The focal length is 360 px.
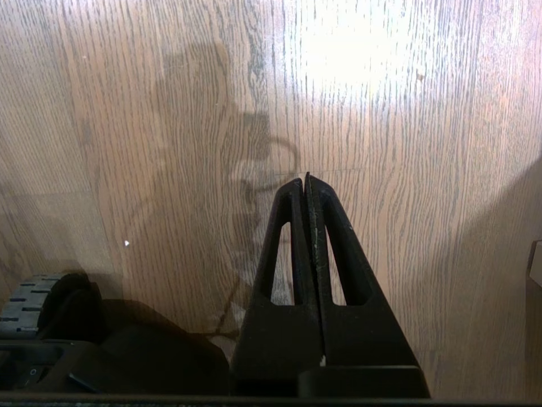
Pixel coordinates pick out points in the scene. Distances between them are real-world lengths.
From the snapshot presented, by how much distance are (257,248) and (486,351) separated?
16.15 inches

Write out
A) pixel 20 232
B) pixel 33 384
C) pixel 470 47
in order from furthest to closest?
1. pixel 20 232
2. pixel 470 47
3. pixel 33 384

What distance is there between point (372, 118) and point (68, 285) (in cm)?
45.8

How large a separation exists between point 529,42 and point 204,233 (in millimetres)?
470

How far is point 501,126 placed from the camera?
0.454 m

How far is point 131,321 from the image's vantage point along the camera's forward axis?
571 mm

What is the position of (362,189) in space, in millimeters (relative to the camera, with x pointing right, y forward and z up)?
(122, 487, 19)

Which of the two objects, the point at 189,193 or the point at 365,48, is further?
the point at 189,193

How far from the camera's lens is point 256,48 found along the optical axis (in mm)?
429

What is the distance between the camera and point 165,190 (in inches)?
19.41

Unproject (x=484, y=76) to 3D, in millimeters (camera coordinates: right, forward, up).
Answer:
(259, 434, 154)

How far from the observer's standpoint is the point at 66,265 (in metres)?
0.540

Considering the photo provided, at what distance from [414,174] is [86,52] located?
438 mm

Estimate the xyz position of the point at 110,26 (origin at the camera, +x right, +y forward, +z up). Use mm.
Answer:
(-188, 424, 207)

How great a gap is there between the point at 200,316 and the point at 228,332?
53 mm

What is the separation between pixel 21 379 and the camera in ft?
1.145

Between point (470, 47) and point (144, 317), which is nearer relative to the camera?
point (470, 47)

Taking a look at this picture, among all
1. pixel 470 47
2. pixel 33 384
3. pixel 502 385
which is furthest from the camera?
pixel 502 385

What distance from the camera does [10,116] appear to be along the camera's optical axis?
0.465 meters

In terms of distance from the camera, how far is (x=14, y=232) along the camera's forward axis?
524 millimetres

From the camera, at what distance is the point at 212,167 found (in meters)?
0.481

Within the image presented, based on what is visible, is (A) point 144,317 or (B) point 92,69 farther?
(A) point 144,317

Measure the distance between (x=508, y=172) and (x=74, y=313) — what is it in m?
0.608
